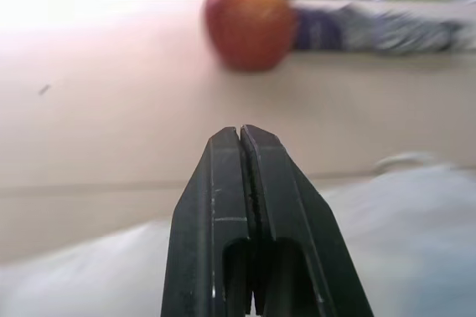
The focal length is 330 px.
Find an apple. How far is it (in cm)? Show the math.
Location: (250, 17)
Opposite edges: (207, 32), (295, 14)
Apparent size = sqrt((295 - 207)**2 + (32 - 14)**2) = 90 px
Physical size ~ 8.1 cm
Depth = focal length * physical size / apparent size = 330 * 8.1 / 90 = 29.7 cm
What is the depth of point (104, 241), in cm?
16.6
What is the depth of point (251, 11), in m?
0.280
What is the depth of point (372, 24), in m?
0.356
